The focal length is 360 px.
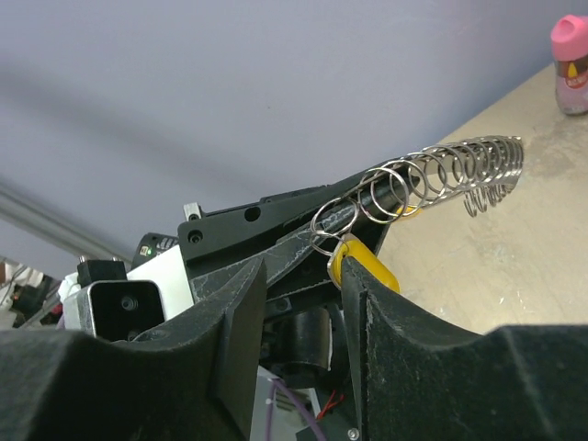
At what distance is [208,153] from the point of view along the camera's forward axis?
1.865 feet

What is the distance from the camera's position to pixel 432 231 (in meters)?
0.53

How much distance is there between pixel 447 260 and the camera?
19.23 inches

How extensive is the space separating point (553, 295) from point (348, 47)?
1.338ft

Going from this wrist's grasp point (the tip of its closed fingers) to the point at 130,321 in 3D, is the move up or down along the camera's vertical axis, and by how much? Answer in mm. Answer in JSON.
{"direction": "down", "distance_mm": 32}

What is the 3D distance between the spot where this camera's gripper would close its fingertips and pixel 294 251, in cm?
2.5

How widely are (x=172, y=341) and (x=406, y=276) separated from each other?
19.05 inches

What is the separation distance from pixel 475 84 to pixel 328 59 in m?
0.26

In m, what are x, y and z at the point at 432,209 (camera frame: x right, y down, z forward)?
(0.201, -0.023, 0.547)

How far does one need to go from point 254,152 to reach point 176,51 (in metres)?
0.18

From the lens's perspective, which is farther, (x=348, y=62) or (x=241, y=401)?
(x=348, y=62)

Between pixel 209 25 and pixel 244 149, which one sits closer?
pixel 209 25

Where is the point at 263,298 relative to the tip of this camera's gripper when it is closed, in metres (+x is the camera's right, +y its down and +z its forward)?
(-0.015, 0.016, 0.009)

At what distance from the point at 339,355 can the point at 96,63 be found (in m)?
0.48

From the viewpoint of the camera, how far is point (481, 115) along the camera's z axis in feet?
1.93

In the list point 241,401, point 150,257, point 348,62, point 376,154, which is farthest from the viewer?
point 376,154

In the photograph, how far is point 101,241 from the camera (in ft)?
2.05

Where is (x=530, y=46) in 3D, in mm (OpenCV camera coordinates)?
(366, -284, 565)

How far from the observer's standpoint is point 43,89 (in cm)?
46.4

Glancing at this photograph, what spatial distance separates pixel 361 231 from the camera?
183 mm

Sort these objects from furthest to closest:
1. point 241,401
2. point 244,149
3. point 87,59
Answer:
point 244,149, point 87,59, point 241,401

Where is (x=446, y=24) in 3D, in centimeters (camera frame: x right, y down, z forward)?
(21.2, -29.1, 51.7)

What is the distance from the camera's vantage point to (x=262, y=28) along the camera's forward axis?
469 mm

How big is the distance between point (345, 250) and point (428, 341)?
0.11m

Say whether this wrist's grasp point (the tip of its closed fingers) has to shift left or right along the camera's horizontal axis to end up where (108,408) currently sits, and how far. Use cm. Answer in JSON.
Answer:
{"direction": "left", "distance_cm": 2.1}

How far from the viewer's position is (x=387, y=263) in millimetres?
544

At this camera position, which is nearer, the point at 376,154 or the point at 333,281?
the point at 333,281
